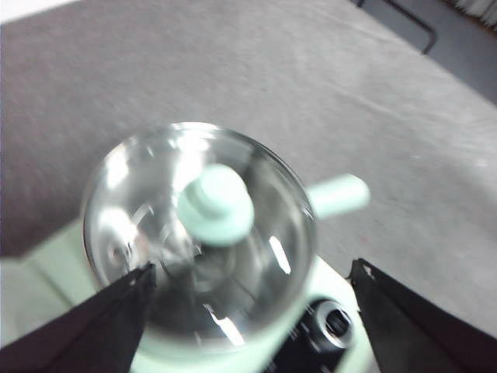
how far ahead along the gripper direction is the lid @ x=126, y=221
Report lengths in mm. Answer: 107 mm
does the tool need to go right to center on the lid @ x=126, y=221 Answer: no
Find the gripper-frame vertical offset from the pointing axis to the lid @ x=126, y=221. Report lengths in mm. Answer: down 33 mm
